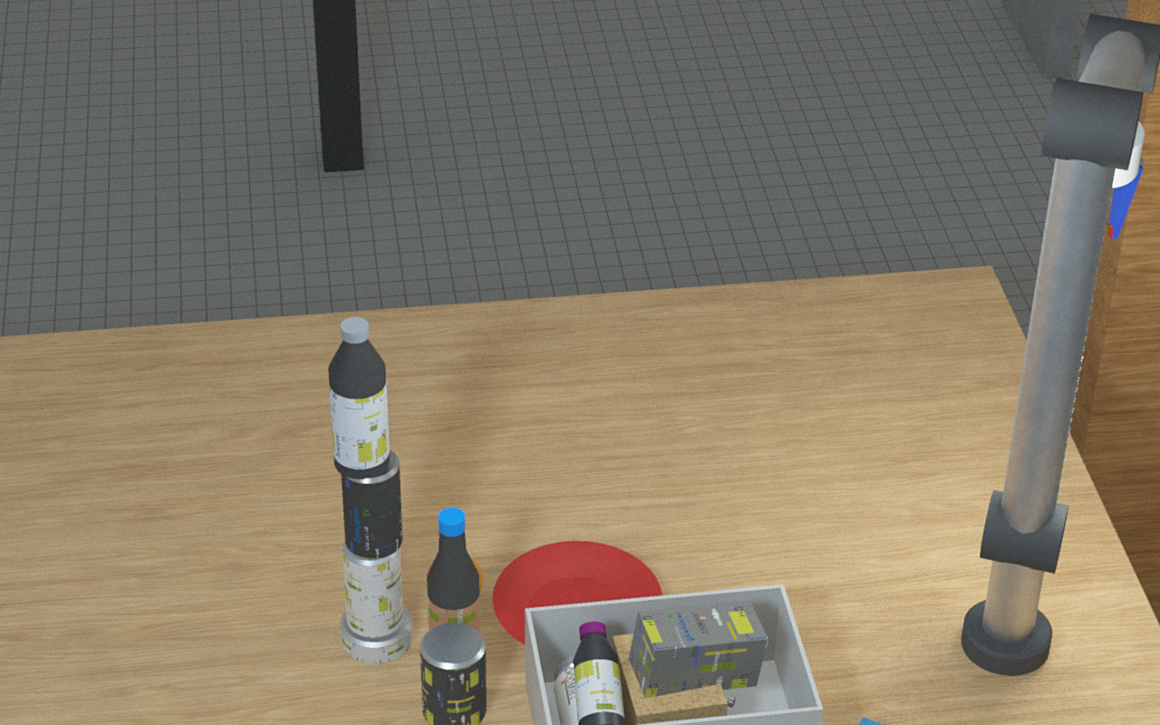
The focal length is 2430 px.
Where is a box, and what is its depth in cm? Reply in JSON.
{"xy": [697, 648], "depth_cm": 266.3}
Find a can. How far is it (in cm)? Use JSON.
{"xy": [372, 594], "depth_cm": 279.6}
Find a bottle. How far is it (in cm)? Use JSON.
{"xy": [597, 678], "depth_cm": 265.9}
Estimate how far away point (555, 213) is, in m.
4.976
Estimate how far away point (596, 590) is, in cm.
295.8
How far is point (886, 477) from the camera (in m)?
3.139
